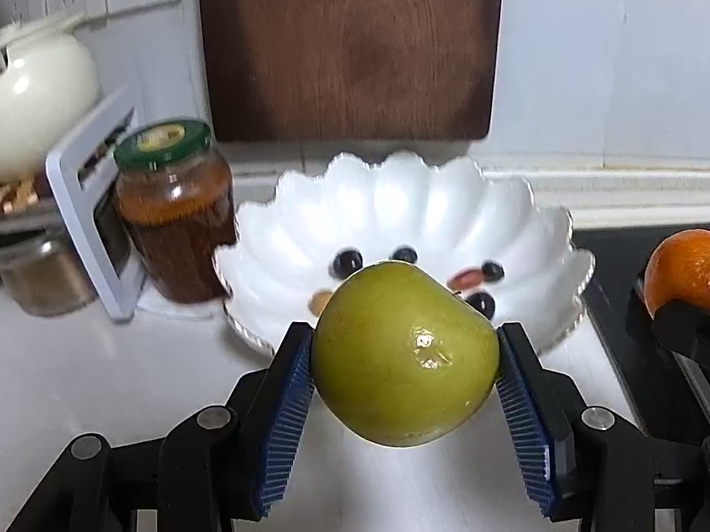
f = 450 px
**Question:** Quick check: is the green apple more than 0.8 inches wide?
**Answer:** Yep

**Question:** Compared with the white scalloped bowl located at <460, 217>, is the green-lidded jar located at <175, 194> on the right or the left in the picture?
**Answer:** left

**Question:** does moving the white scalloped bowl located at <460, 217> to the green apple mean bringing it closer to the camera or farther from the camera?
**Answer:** closer

